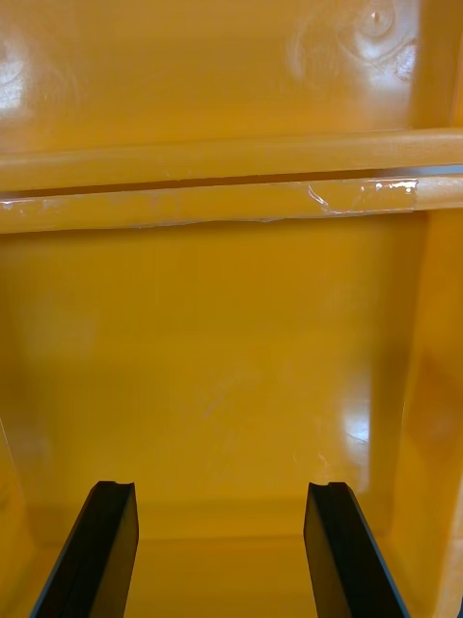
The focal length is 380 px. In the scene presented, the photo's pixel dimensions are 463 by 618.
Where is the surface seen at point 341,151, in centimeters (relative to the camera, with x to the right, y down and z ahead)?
(5.0, -6.7, 16.0)

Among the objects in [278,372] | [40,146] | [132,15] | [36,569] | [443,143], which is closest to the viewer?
[443,143]

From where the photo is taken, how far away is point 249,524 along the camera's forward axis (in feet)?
1.034

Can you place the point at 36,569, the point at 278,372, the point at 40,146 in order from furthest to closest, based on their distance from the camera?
the point at 36,569, the point at 278,372, the point at 40,146

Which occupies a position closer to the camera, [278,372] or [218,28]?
[218,28]

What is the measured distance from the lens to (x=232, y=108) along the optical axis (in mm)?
213

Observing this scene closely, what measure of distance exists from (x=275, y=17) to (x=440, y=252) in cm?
16.1

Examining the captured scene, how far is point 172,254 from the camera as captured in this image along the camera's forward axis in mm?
240

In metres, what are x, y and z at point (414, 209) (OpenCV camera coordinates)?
(0.085, -0.044, 0.168)

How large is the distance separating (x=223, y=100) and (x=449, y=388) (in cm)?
21.5

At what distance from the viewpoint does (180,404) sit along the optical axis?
0.276m

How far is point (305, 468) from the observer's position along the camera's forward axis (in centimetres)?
29.6

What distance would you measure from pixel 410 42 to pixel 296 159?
114 mm

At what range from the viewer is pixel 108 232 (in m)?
0.235

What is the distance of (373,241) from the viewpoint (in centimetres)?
23.8

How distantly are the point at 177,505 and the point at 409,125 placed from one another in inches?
12.42

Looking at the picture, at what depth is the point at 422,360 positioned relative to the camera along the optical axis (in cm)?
25.3

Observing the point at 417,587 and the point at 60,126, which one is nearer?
the point at 60,126

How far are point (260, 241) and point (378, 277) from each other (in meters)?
0.080

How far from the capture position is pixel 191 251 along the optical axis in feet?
0.784

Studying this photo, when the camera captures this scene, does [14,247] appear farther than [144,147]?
Yes

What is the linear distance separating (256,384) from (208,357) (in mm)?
40

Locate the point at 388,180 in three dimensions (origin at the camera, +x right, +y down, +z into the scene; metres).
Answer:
(0.072, -0.056, 0.164)
